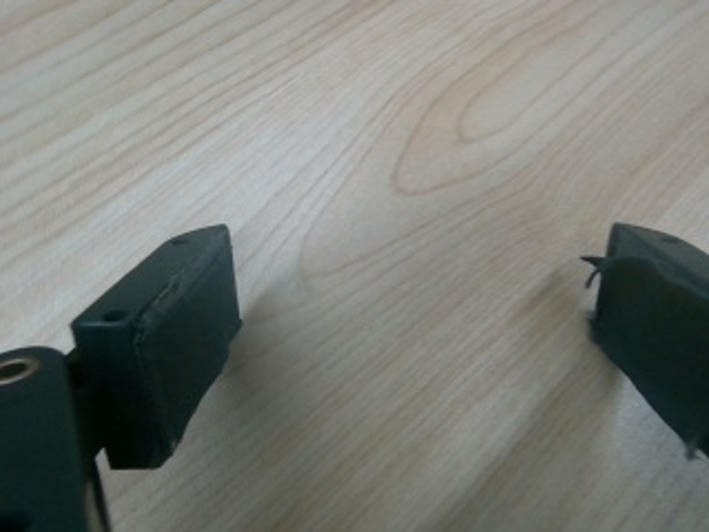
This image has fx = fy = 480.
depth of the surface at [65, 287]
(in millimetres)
114
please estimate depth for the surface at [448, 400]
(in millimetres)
97
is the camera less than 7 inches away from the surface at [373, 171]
Yes.
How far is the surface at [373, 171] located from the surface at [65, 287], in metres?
0.076
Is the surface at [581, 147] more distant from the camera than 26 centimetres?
No.
